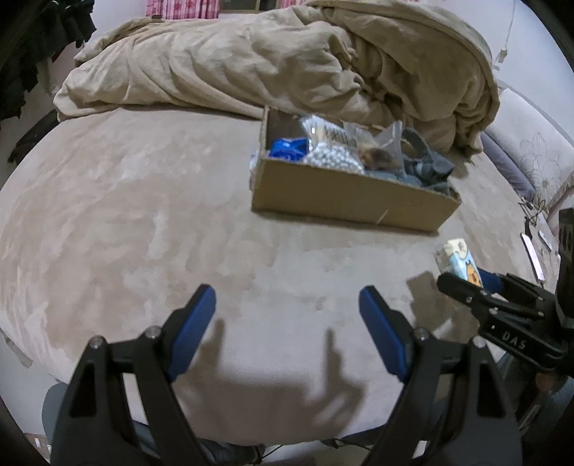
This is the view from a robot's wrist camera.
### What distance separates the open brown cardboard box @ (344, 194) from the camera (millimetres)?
From the lens, the open brown cardboard box @ (344, 194) is about 201 millimeters away.

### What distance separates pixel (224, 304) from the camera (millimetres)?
From the lens, pixel (224, 304) is about 161 millimeters away.

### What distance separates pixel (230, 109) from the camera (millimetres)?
From the lens, pixel (230, 109) is about 343 millimeters away.

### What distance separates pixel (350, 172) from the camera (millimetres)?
From the lens, pixel (350, 172) is about 180 millimeters away.

